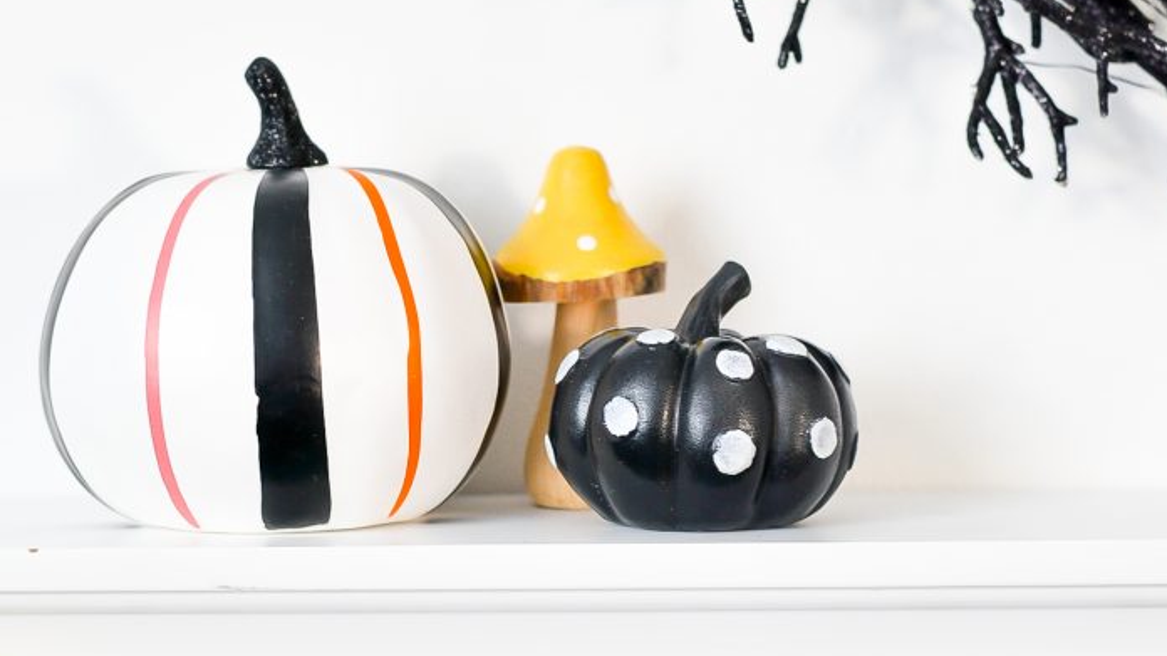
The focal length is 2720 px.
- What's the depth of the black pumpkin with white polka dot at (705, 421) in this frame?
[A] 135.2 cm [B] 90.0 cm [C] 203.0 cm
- B
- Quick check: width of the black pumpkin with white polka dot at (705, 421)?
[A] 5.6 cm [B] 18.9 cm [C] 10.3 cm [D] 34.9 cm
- C
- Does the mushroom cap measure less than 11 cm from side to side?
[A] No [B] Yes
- B
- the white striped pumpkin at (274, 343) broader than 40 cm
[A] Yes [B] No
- B
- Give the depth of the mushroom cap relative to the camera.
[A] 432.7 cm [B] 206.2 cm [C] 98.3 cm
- C
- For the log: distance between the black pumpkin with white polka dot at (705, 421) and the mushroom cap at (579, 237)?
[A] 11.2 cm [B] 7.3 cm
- A
